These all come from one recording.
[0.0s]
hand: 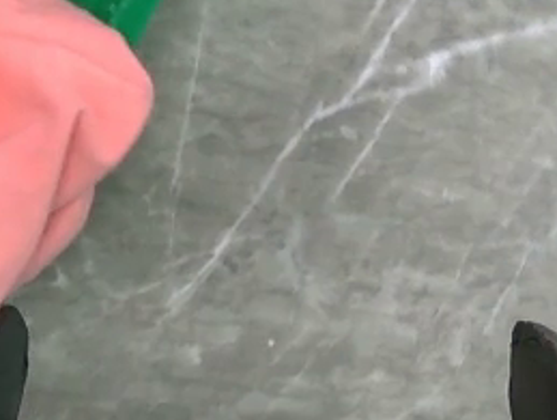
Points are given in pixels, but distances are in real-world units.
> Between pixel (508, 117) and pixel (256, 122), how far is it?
13.0 centimetres.
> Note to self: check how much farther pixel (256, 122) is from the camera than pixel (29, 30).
12.0 centimetres.
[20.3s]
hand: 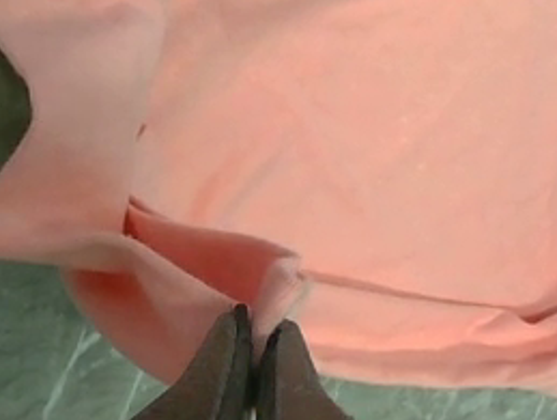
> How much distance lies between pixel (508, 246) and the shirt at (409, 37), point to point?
13.1 centimetres.
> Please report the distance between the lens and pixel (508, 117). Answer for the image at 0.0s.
40.9 centimetres.
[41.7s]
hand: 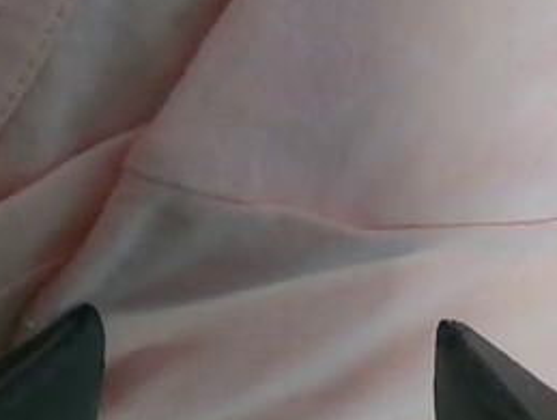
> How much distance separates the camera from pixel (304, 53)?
14.2 centimetres.
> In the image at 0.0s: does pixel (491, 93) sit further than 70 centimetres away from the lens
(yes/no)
No.
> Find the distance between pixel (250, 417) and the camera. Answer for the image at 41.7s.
17.7 centimetres.
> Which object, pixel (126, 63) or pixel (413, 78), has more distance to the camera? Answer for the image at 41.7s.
Pixel (413, 78).
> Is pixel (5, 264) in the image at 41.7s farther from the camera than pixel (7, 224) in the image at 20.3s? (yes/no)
No.
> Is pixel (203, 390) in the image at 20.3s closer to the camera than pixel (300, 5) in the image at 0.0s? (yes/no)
Yes.
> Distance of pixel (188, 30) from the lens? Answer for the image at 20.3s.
31.2 centimetres.
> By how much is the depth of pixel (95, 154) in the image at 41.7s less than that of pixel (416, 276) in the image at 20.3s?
27.2 centimetres.
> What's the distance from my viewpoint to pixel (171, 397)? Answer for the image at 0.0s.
35.3 centimetres.
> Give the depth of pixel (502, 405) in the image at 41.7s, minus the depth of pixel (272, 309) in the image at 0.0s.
-26.7 centimetres.
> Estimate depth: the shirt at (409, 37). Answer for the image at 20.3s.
37.4 centimetres.
